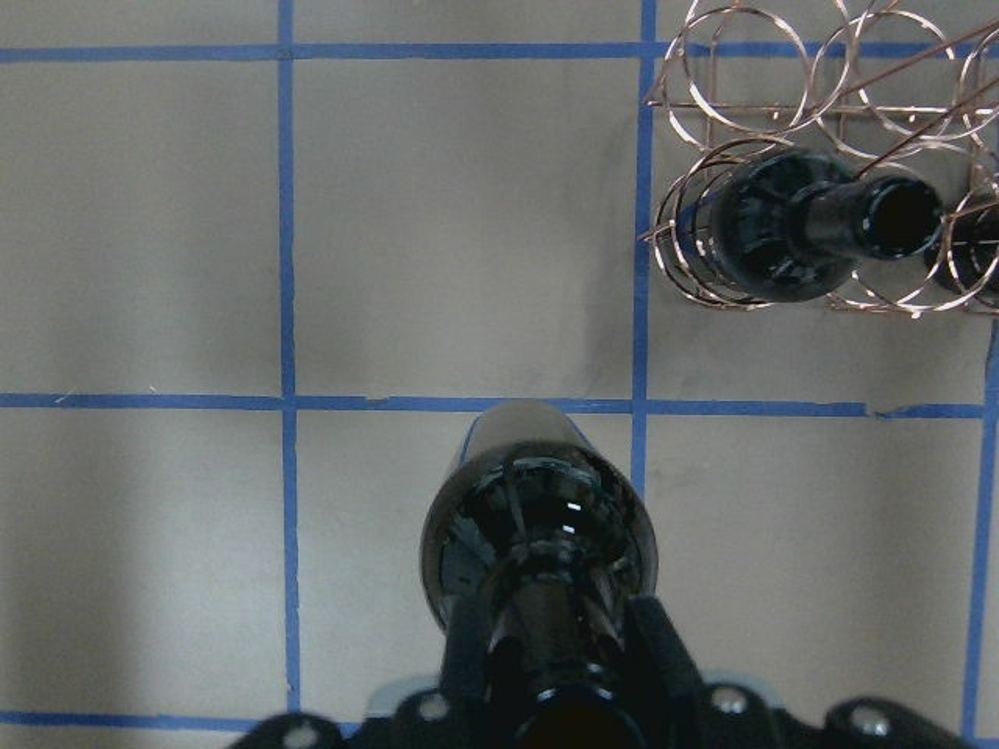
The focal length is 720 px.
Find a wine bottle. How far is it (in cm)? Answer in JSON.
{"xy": [792, 219], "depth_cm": 29.7}
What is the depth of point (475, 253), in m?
0.49
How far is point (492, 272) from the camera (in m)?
0.49
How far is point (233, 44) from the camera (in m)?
0.49
